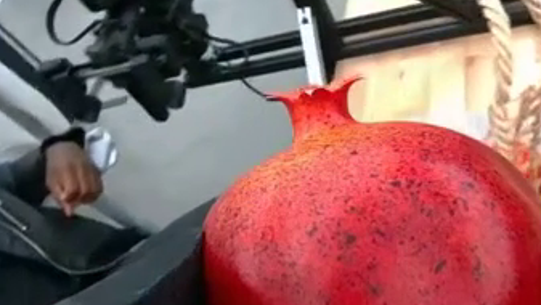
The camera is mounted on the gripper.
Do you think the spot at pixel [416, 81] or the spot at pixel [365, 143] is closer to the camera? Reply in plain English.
Weighing the spot at pixel [416, 81] against the spot at pixel [365, 143] for camera distance, the nearer is the spot at pixel [365, 143].

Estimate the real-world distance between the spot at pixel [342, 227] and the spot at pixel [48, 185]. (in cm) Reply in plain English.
A straight line from the spot at pixel [342, 227] to the spot at pixel [48, 185] would be 106.6 cm long.

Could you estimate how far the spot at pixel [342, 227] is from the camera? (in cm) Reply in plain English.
Looking through the camera, the spot at pixel [342, 227] is about 8.4 cm away.

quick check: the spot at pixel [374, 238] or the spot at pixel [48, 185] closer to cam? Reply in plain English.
Looking at the spot at pixel [374, 238] and the spot at pixel [48, 185], what sits nearer the lens is the spot at pixel [374, 238].

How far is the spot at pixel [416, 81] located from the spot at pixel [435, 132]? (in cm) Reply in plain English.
Taking depth into account, the spot at pixel [416, 81] and the spot at pixel [435, 132] are 65.1 cm apart.

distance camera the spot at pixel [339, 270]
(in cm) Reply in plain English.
The scene depth at the spot at pixel [339, 270] is 8.1 cm.

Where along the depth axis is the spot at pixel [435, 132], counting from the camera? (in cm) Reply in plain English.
The range from the camera to the spot at pixel [435, 132] is 9.7 cm.

